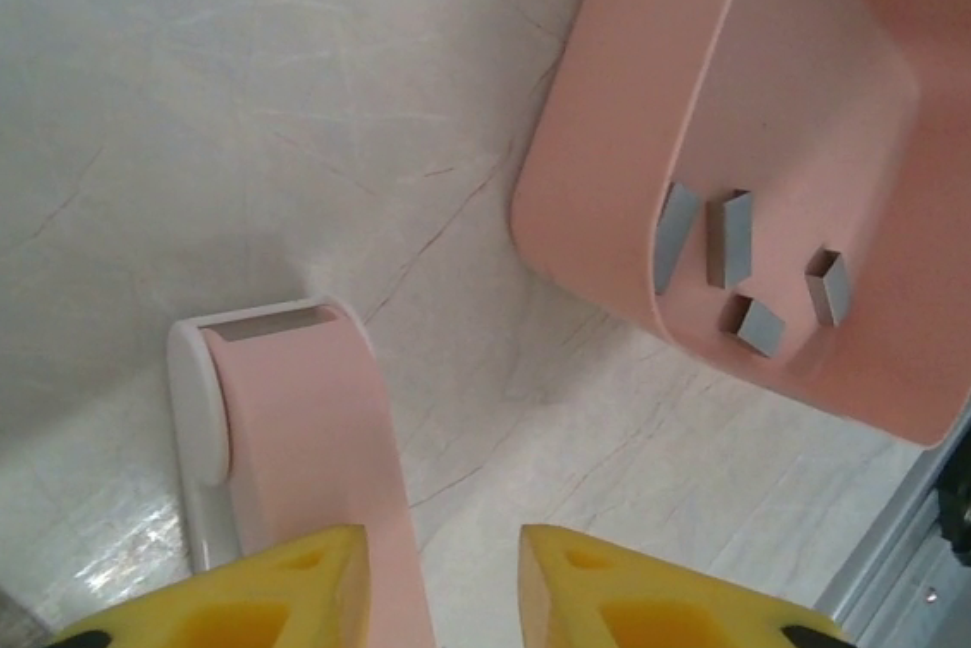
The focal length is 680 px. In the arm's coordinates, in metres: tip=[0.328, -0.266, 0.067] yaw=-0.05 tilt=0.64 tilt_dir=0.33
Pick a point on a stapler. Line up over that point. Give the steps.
Stapler: at (303, 440)
Going straight down, the gripper lands at: (406, 528)
Gap right in the picture ≈ -0.014 m
Gap up in the picture ≈ 0.016 m
Picture right, in the arm's axes = (cos(yaw), sin(yaw)) = (cos(-0.05), sin(-0.05)) = (0.999, -0.050)
Picture up, in the arm's axes = (-sin(yaw), cos(yaw)) = (0.050, 0.999)
Move = gap right * picture right + gap up * picture up = -0.014 * (0.999, -0.050) + 0.016 * (0.050, 0.999) = (-0.013, 0.017) m
New position = tip + move = (0.328, -0.266) + (-0.013, 0.017) = (0.315, -0.249) m
Distance to move = sqrt((-0.013)^2 + 0.017^2) = 0.021 m
Lined up before the move (within 0.02 m)? 0.021 >= 0.02, so no
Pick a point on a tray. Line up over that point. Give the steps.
Tray: at (621, 114)
Going straight down, the gripper lands at: (406, 528)
Gap right in the picture ≈ 0.051 m
Gap up in the picture ≈ 0.061 m
Picture right, in the arm's axes = (cos(yaw), sin(yaw)) = (cos(-0.05), sin(-0.05)) = (0.999, -0.050)
Picture up, in the arm's axes = (-sin(yaw), cos(yaw)) = (0.050, 0.999)
Move = gap right * picture right + gap up * picture up = 0.051 * (0.999, -0.050) + 0.061 * (0.050, 0.999) = (0.054, 0.058) m
New position = tip + move = (0.328, -0.266) + (0.054, 0.058) = (0.382, -0.208) m
Distance to move = sqrt(0.054^2 + 0.058^2) = 0.079 m
Lined up before the move (within 0.02 m)? 0.079 >= 0.02, so no
